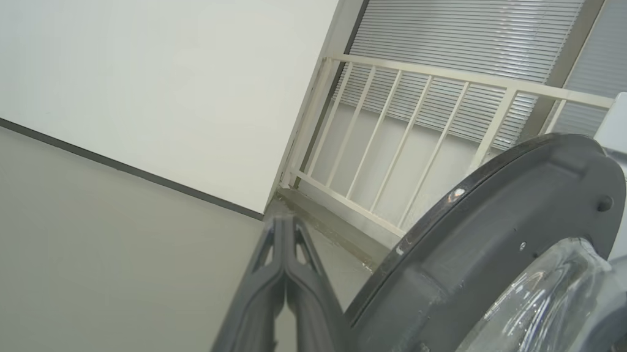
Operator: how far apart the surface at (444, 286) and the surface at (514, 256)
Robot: Straight line: 63 mm.
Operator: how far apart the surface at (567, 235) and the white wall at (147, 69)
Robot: Straight line: 1397 mm.
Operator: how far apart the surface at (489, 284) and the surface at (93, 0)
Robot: Straight line: 1523 mm.
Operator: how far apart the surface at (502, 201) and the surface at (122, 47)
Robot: Straight line: 1417 mm.
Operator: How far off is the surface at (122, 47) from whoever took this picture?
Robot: Approximately 1151 mm.
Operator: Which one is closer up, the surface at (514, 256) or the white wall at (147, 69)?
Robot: The surface at (514, 256) sits closer.
